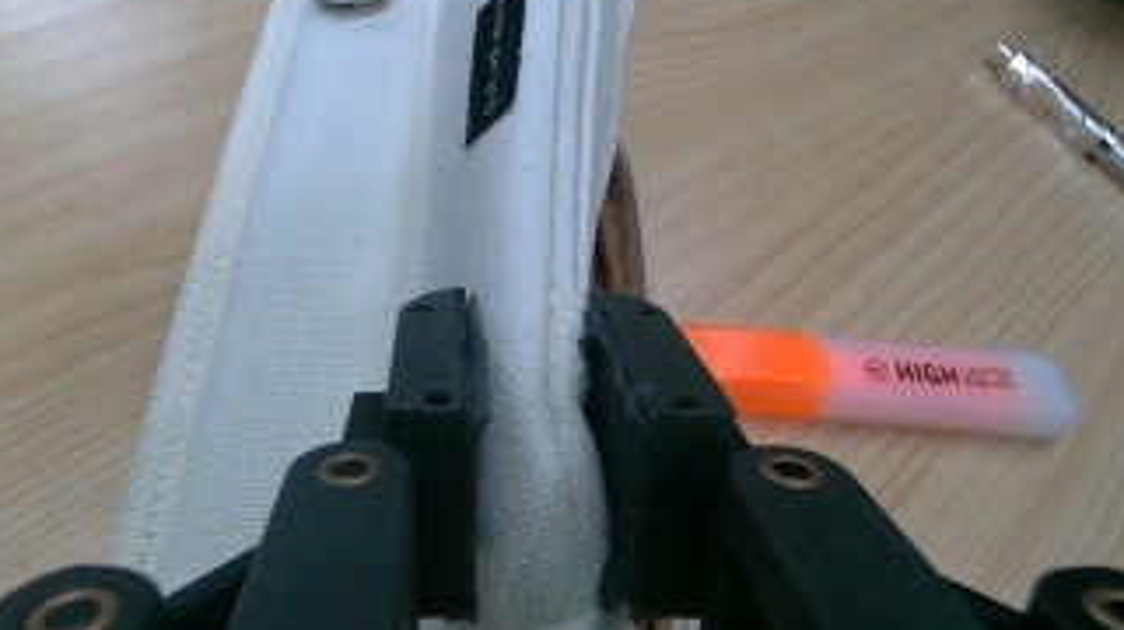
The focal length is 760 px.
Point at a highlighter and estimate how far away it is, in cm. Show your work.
Location: (793, 376)
Edges: (876, 423), (883, 343)
Size in pixels = sqrt((883 - 876)^2 + (423 - 343)^2) = 80 px
Actual size ≈ 2.3 cm
Distance from the camera = focal length * actual size / size in pixels = 760 * 2.3 / 80 = 21.8 cm
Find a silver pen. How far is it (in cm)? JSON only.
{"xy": [1090, 131], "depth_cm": 29.7}
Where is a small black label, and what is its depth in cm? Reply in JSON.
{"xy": [488, 106], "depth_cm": 14.5}
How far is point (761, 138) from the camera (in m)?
0.273
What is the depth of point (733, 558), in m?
0.077
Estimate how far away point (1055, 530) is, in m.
0.209
